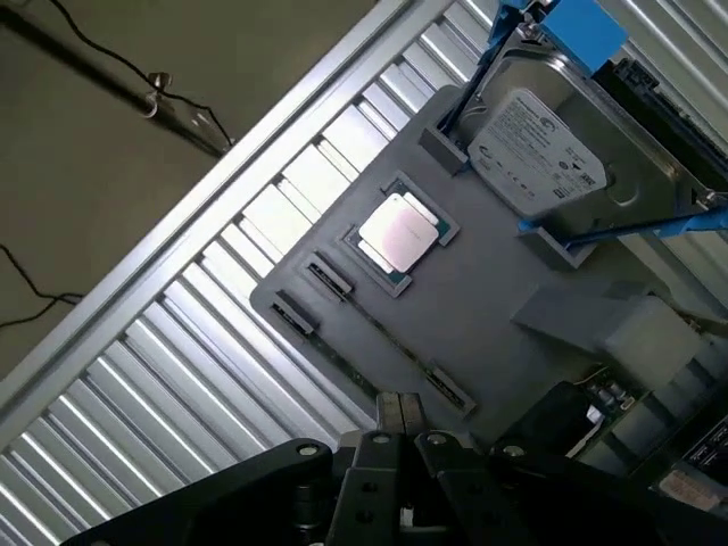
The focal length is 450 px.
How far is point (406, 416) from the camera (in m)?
0.133
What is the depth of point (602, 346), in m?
0.177
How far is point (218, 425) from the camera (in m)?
0.321
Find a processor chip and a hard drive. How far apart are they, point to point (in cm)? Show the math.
Processor chip: at (398, 232), depth ≈ 29.3 cm
Hard drive: at (547, 137), depth ≈ 20.1 cm
Offset across the image ≈ 6.9 cm
Depth offset = 29.3 - 20.1 = 9.2 cm
Total distance = √(offset across the image² + depth offset²) = √(6.9² + 9.2²) = 11.5 cm
